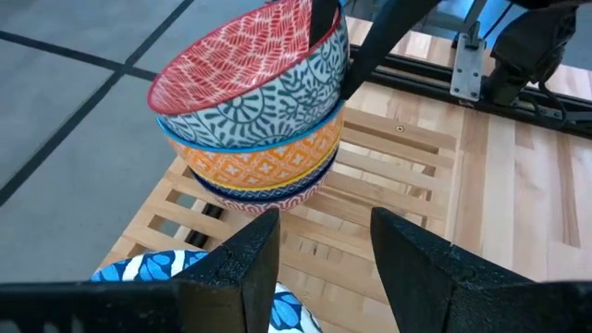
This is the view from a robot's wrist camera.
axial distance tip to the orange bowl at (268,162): 5.2 cm
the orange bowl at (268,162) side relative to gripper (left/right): Left
